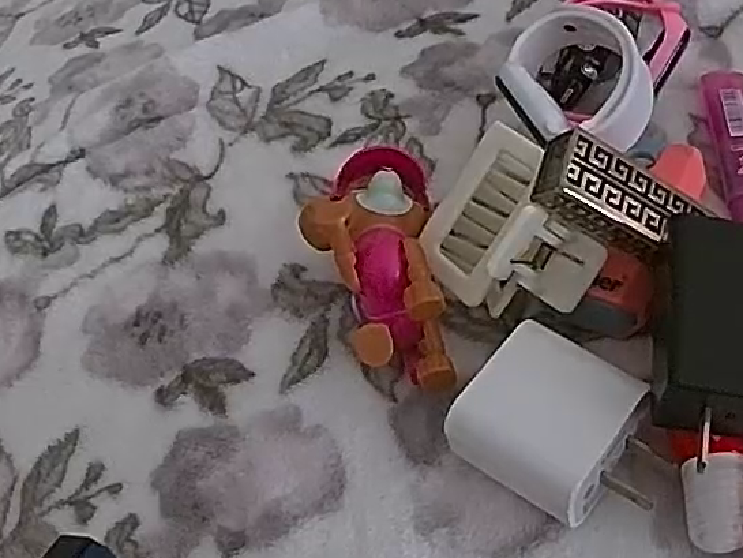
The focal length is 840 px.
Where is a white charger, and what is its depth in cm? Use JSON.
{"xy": [547, 435], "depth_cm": 21.5}
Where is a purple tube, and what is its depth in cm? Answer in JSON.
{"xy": [742, 146], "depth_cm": 28.1}
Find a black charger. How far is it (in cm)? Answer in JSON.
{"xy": [731, 313], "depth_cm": 20.1}
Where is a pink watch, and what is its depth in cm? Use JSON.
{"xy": [672, 29], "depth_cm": 28.6}
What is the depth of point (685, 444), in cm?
21.9
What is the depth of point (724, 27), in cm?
33.3
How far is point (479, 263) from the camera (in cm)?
24.7
